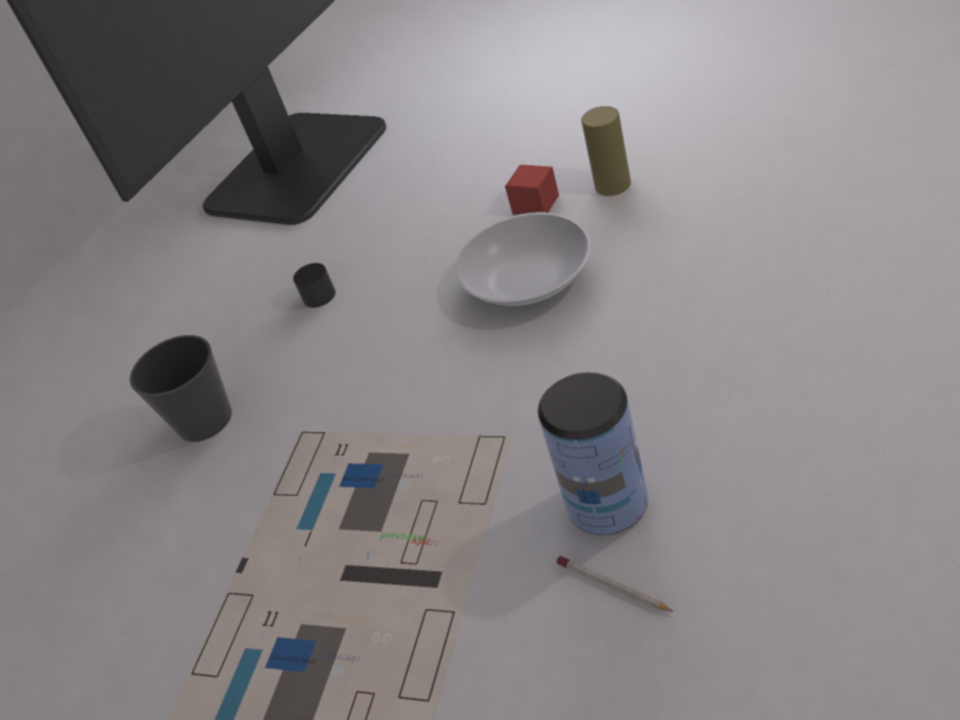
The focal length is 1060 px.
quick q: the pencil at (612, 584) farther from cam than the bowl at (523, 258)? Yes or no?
No.

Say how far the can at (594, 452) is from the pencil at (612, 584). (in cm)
10.6

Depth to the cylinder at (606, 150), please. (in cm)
110.0

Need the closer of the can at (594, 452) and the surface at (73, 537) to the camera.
can at (594, 452)

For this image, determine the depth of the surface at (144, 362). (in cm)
100.6

